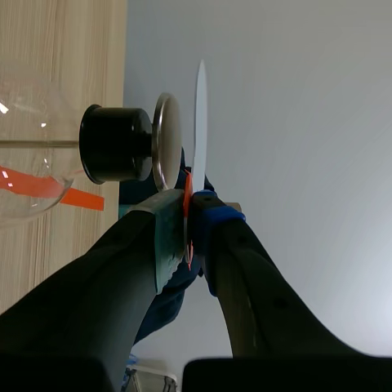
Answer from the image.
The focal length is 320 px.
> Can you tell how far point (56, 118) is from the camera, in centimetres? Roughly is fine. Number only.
34
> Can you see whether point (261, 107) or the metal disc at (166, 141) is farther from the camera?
point (261, 107)
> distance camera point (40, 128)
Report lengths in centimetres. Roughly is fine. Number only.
32
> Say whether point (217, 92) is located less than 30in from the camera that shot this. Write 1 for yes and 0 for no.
0
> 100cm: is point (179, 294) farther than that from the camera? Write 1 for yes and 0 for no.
0
